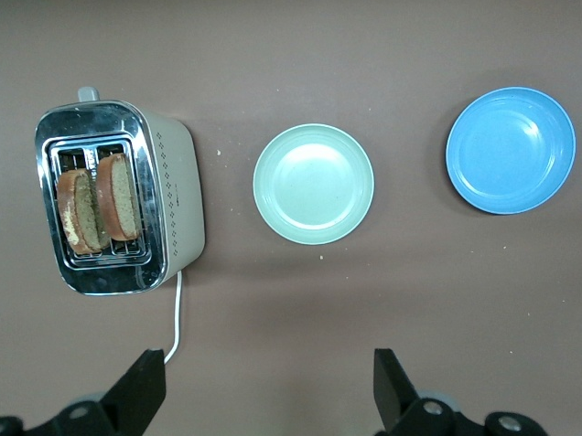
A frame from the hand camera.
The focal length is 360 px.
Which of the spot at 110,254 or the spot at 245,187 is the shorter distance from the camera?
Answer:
the spot at 110,254
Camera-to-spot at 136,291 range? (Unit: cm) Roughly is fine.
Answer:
about 46 cm
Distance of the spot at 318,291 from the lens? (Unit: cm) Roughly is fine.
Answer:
about 63 cm
